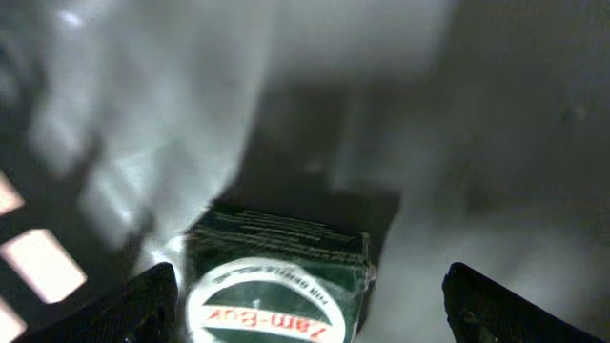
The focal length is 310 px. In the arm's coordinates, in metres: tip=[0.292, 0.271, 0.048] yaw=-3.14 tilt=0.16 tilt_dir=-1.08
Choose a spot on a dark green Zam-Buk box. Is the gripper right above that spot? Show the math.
Dark green Zam-Buk box: at (277, 277)
Going straight down, the gripper lands at: (305, 271)
Error right in the picture ≈ -0.009 m
Error up in the picture ≈ -0.003 m
Picture right, in the arm's axes = (cos(yaw), sin(yaw)) = (cos(-3.14), sin(-3.14)) = (-1.000, -0.002)
Picture up, in the arm's axes = (-sin(yaw), cos(yaw)) = (0.002, -1.000)
Move = error right × picture right + error up × picture up = -0.009 × (-1.000, -0.002) + (-0.003) × (0.002, -1.000) = (0.009, 0.003) m
Goal = tip + move = (0.292, 0.271) + (0.009, 0.003) = (0.301, 0.274) m
Length of the move = √(0.009² + 0.003²) = 0.009 m
Lined up (within 0.02 m)? 0.009 < 0.02, so yes
